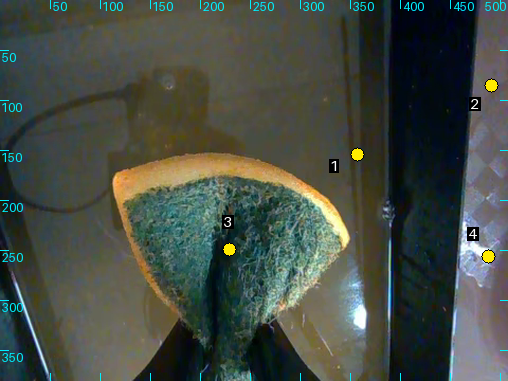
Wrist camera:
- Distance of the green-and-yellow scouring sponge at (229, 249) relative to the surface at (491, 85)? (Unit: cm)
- 16.6 cm
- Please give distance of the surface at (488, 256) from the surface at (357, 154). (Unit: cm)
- 10.6 cm
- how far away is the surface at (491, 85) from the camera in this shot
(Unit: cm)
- 17.1 cm
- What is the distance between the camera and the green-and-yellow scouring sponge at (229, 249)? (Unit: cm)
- 7.3 cm
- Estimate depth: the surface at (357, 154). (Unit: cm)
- 16.1 cm
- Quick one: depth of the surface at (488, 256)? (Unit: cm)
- 19.9 cm
